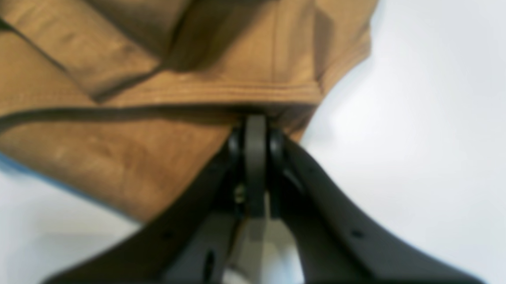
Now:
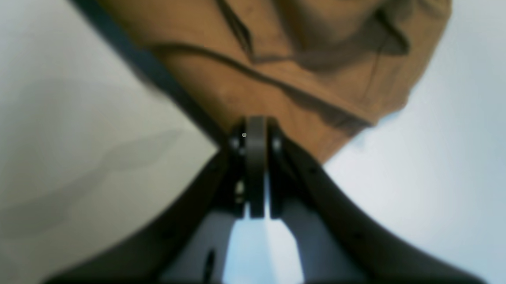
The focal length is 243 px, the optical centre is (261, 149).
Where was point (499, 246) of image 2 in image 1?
out of view
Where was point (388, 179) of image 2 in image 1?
[376, 184]
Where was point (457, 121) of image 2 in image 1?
[476, 53]
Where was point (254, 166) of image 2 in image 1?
moved
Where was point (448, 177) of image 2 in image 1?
[491, 143]
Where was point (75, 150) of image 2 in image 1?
out of view
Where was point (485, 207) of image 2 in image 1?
out of view
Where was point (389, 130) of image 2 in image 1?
[352, 114]
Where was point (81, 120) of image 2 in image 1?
out of view
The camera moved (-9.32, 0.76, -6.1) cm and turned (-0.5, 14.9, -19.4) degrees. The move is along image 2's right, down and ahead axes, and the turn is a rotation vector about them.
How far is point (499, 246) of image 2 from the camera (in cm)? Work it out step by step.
In image 1: out of view, so can't triangulate
Depth ≈ 25.9 cm
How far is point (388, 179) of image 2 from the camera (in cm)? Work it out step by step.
In image 1: (376, 184)
Lens distortion: small
With the camera's turn undone = (376, 184) rotated by (0.5, -14.9, 19.4) degrees = (291, 203)
Parallax in x = 291 - 388 = -97 px
Pixels from centre = 291 - 261 = 30 px
Depth = (focal length * move right - pixels from centre * move ahead) / parallax = (243 * (-9.32) - 30 * (-6.1)) / (-97) = (-2264.76 - (-183)) / (-97) = -2081.76 / (-97) = 21.5 cm
